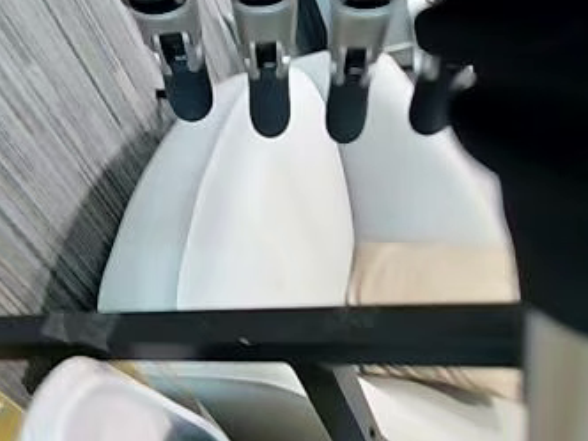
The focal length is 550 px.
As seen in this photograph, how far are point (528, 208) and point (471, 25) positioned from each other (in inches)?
0.86

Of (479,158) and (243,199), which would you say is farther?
(243,199)

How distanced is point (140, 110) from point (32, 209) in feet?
1.030

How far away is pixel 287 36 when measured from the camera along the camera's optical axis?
0.473 feet

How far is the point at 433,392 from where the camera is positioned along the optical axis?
853mm

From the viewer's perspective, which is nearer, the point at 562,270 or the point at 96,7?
the point at 562,270

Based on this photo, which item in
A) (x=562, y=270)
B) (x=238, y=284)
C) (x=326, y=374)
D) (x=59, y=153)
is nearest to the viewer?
(x=562, y=270)

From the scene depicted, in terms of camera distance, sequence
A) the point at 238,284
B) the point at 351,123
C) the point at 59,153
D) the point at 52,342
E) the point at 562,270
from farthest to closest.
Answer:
1. the point at 59,153
2. the point at 238,284
3. the point at 52,342
4. the point at 351,123
5. the point at 562,270

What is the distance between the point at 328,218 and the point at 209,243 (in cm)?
24.7

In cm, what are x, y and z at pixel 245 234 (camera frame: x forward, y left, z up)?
(74.9, 6.6, -2.0)

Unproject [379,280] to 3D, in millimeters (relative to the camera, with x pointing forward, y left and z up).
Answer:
(1098, -172, -124)

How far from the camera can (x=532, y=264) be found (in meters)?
0.066

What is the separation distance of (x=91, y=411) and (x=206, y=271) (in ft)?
1.229

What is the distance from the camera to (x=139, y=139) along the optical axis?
1.096 m

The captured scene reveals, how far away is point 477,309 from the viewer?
0.290m

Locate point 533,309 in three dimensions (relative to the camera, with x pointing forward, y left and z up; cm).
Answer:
(6.9, -3.1, -1.2)

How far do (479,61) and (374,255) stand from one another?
1.113 m

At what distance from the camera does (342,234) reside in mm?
974

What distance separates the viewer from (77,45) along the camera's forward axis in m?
0.975

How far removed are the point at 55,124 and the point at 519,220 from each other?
0.969 metres

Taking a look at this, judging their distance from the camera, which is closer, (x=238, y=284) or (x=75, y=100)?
(x=238, y=284)

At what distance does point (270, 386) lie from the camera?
0.613m

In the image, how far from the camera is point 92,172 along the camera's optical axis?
991mm
